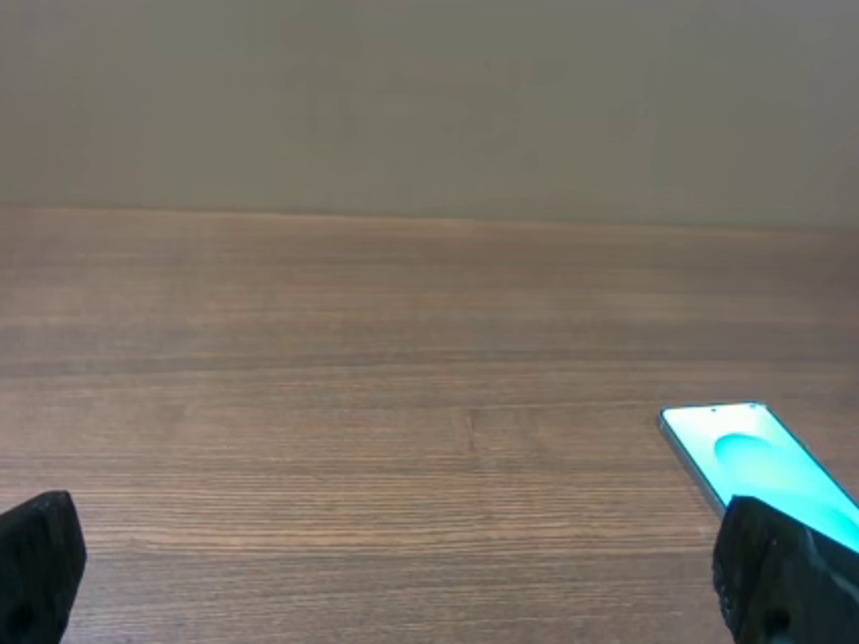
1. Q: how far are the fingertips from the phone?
approx. 32.2 cm
